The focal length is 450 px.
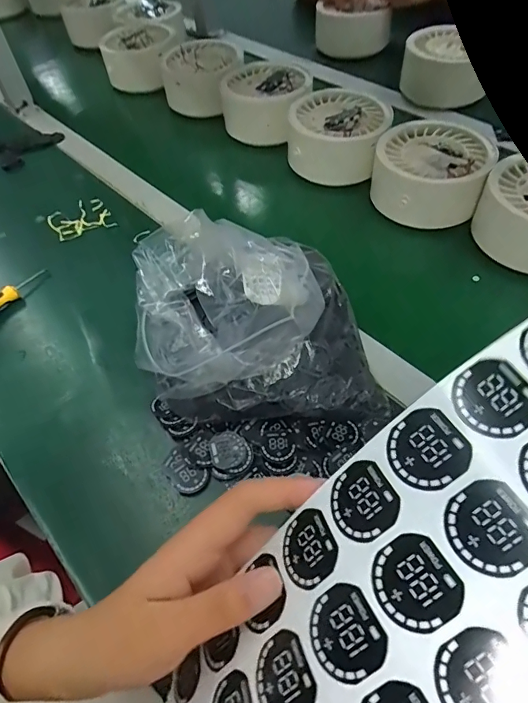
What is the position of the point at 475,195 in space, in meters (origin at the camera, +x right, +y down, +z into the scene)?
(0.242, -0.179, 0.515)

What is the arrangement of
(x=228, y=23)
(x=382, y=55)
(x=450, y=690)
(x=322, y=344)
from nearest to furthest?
(x=450, y=690) < (x=322, y=344) < (x=382, y=55) < (x=228, y=23)

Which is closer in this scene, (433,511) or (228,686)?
(433,511)

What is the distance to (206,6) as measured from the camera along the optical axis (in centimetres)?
93.2

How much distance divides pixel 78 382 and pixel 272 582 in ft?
1.120

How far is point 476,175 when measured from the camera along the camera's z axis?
0.501m

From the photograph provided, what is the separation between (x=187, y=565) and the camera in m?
0.204

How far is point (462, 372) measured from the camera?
0.177m

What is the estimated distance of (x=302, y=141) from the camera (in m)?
0.570

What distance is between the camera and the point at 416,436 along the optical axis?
175 millimetres

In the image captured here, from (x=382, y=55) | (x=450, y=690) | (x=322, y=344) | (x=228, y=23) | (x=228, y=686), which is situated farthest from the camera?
(x=228, y=23)

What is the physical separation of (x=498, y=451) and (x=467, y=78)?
28.26 inches

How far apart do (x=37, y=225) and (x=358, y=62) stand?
659mm

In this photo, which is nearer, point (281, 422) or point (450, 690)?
point (450, 690)

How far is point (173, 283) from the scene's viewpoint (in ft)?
1.453

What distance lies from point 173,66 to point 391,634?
82.5cm

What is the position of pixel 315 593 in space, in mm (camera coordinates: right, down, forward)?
(20, 96, 177)

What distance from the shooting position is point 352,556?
173mm

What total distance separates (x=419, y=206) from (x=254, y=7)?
78.6 centimetres

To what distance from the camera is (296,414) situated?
0.391 meters

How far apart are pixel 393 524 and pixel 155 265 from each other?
349mm

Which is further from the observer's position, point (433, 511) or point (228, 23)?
point (228, 23)

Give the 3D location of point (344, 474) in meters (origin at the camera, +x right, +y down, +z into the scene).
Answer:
(0.034, 0.052, 0.189)
